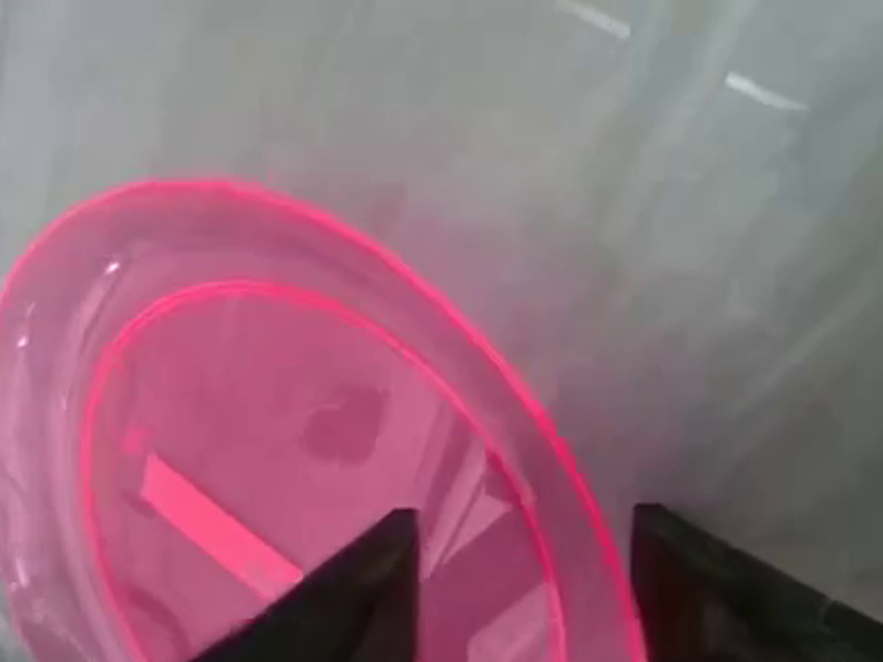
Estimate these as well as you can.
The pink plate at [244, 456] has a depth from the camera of 6 in.
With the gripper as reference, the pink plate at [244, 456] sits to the left.
